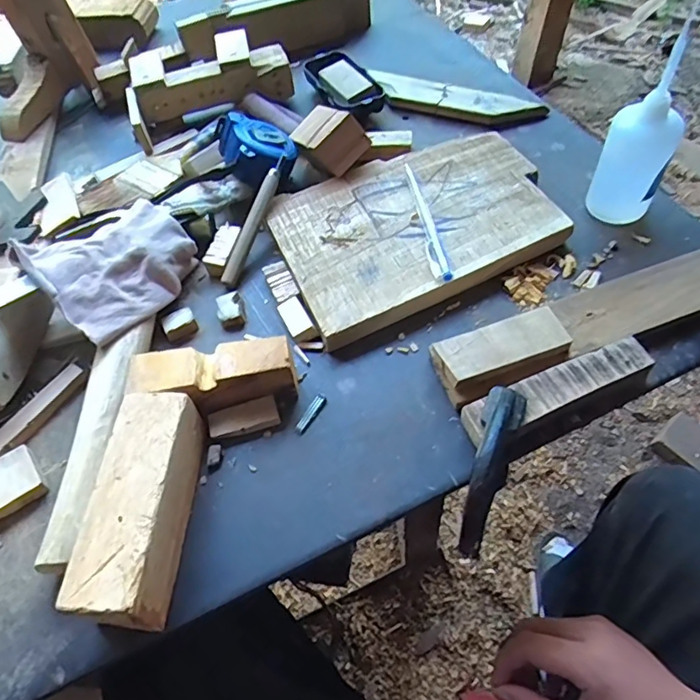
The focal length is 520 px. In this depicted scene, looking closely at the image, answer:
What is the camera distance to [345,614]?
88.2cm

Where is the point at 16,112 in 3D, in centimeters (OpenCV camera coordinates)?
(-34.7, -24.7, 54.4)

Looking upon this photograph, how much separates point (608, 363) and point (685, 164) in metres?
1.599

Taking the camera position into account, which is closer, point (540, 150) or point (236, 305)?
point (236, 305)

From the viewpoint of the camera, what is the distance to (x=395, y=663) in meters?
0.883

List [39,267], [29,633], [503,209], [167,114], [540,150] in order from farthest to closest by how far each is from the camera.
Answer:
[167,114], [540,150], [503,209], [39,267], [29,633]

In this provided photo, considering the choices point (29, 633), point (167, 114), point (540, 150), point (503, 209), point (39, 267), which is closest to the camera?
point (29, 633)

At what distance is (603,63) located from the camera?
1.943 metres

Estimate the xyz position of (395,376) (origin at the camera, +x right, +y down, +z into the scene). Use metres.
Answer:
(0.032, 0.019, 0.369)

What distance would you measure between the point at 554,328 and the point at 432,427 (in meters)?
0.106

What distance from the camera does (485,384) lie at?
34.2 cm

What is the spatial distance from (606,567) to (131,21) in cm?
82.9

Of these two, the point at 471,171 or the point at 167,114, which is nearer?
the point at 471,171

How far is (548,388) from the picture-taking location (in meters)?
0.329

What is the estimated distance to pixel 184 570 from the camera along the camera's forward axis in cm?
30.7

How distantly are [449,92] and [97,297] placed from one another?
388mm

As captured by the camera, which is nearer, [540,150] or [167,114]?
[540,150]

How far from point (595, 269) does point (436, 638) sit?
74.9cm

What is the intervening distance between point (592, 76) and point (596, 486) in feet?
5.006

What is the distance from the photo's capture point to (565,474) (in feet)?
3.535

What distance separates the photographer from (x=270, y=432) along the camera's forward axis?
1.149ft

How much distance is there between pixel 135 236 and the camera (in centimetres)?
40.4

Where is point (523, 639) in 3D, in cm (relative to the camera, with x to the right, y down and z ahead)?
(12.4, 20.6, 37.3)
